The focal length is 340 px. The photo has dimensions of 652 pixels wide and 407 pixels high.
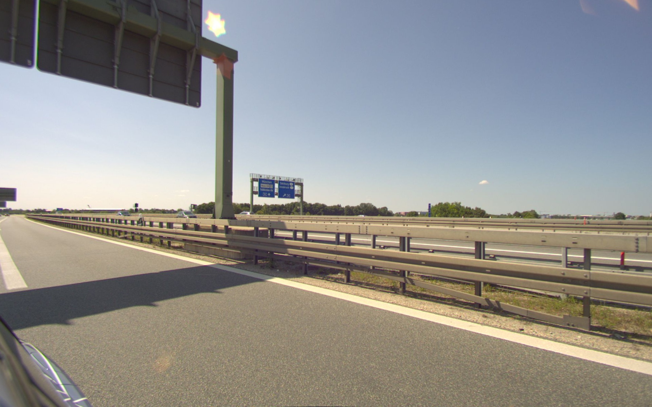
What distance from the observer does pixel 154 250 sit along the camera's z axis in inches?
494

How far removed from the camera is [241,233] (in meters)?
10.5

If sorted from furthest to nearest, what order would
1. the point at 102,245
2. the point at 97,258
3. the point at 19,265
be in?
the point at 102,245, the point at 97,258, the point at 19,265

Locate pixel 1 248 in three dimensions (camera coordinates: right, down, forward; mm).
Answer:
(-13235, 1845, 14047)

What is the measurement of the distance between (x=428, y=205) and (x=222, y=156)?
53279 mm

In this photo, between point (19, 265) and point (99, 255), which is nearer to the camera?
point (19, 265)

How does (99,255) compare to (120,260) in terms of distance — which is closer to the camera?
(120,260)

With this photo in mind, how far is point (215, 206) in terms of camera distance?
1226cm

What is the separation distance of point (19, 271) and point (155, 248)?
5.35 metres

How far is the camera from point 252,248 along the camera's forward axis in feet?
28.9

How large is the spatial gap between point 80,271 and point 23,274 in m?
1.16

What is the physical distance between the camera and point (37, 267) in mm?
8871

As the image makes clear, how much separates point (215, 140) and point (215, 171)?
1120mm

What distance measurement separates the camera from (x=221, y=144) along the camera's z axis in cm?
1216

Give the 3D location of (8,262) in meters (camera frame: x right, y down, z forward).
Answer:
(-9.24, 1.72, 10.02)

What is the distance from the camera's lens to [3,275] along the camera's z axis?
25.7 ft

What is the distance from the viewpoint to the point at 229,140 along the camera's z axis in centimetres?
1222

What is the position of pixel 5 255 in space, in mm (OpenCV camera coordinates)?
(-10856, 1768, 11658)

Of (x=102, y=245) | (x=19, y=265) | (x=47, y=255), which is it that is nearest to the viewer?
(x=19, y=265)

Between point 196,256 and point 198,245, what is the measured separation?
1.99 ft

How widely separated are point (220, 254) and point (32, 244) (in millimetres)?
11097

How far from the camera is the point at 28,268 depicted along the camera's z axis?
8.76 metres

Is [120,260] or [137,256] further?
[137,256]
